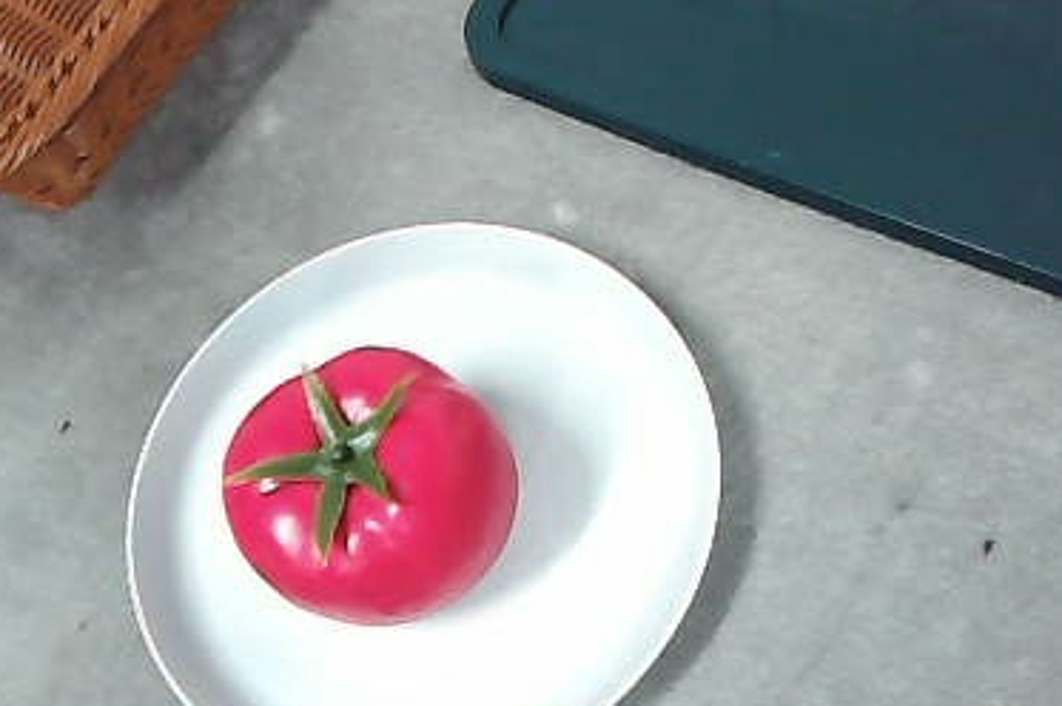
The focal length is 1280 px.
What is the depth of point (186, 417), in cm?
43.1
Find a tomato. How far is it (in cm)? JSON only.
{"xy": [374, 471], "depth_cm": 34.4}
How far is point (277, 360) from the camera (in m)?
0.437
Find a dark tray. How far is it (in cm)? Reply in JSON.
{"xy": [986, 49], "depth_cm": 40.1}
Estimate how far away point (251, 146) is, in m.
0.482
